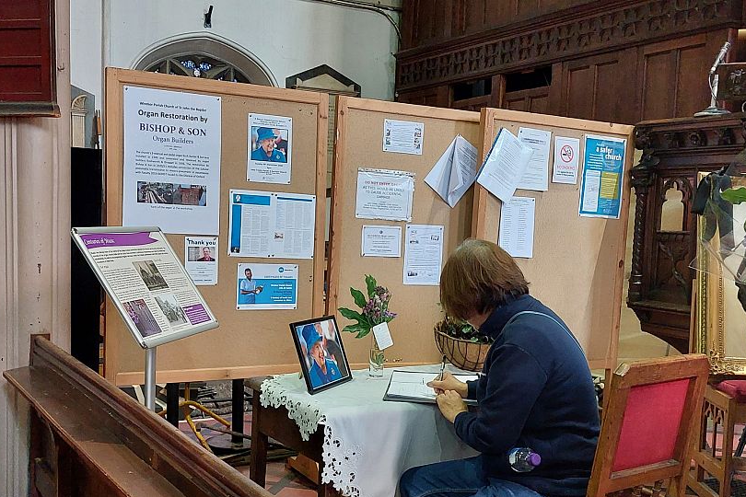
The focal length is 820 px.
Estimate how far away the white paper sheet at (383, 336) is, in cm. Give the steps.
Endpoints: (378, 324), (386, 349)
Physical span ≈ 9.4 cm
Span in pixels = √((386 − 378)² + (349 − 324)²) = 26 px
Depth = focal length × physical span / span in pixels = 820 × 9.4 / 26 = 296.5 cm
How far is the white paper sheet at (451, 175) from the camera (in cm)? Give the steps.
Endpoints: (474, 146), (438, 195)
Physical span ≈ 25.8 cm
Span in pixels = √((474 − 438)² + (195 − 146)²) = 61 px
Depth = focal length × physical span / span in pixels = 820 × 25.8 / 61 = 346.8 cm
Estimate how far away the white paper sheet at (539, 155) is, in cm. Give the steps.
Endpoints: (535, 128), (531, 190)
Physical span ≈ 27.3 cm
Span in pixels = √((535 − 531)² + (190 − 128)²) = 62 px
Depth = focal length × physical span / span in pixels = 820 × 27.3 / 62 = 361.1 cm
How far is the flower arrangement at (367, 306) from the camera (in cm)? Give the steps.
Endpoints: (343, 330), (388, 290)
Physical span ≈ 22.0 cm
Span in pixels = √((388 − 343)² + (330 − 290)²) = 60 px
Depth = focal length × physical span / span in pixels = 820 × 22.0 / 60 = 300.7 cm
